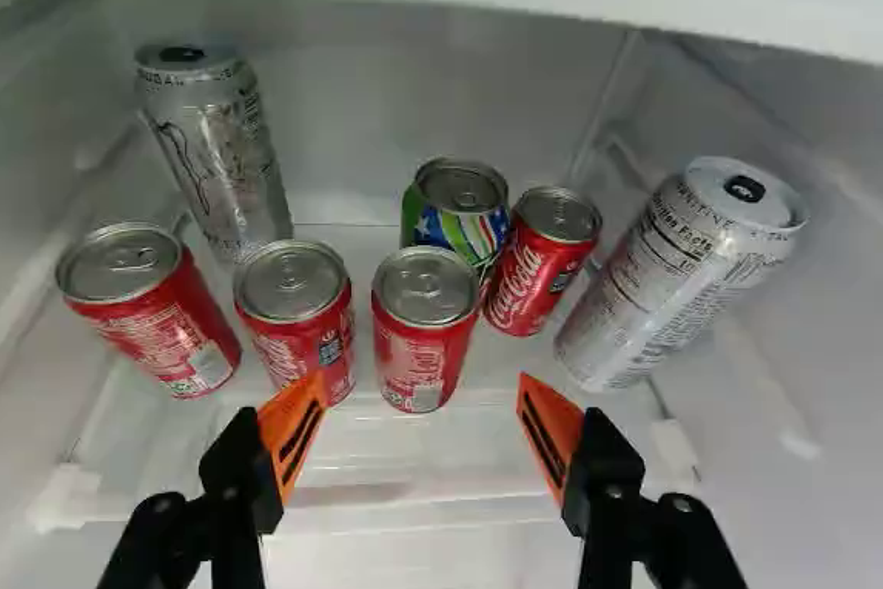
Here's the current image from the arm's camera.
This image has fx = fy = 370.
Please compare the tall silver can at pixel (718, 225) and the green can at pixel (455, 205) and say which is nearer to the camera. the tall silver can
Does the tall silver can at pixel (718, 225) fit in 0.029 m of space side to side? no
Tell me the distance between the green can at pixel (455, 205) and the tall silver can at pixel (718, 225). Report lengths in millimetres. ~121 mm
